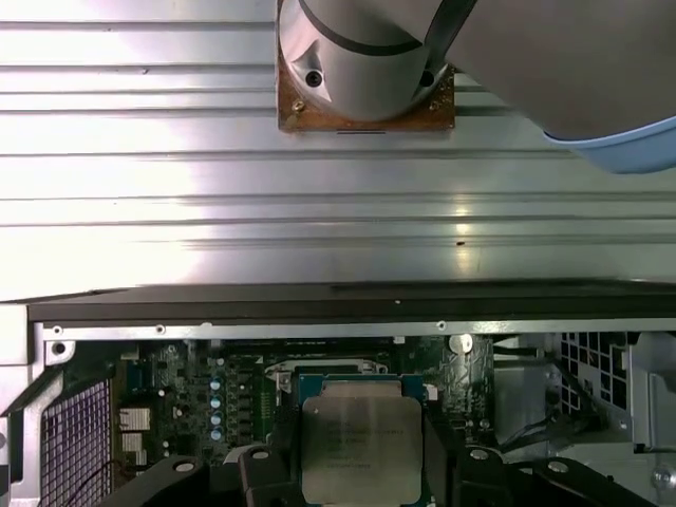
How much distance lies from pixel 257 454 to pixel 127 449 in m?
0.272

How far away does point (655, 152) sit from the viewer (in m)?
0.167

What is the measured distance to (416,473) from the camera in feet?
0.486

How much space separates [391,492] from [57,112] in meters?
0.413

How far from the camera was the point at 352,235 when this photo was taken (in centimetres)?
38.1

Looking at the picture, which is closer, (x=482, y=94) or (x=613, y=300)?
(x=613, y=300)

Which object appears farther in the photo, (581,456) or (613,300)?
(581,456)

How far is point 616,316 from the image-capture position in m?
0.210

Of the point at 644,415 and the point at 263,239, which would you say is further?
the point at 263,239

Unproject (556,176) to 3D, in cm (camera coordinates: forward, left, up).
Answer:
(38.8, -20.5, 7.6)

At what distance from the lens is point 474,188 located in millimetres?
387

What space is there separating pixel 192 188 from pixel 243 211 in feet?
0.165

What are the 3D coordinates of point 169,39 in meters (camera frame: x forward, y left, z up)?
(0.381, 0.153, 0.201)

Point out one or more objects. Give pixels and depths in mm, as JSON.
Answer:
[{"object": "cpu", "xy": [363, 450], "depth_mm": 148}]

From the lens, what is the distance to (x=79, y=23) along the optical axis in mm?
377

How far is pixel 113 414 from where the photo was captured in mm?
318

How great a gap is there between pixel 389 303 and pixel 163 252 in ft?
0.811

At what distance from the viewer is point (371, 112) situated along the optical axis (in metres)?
0.353
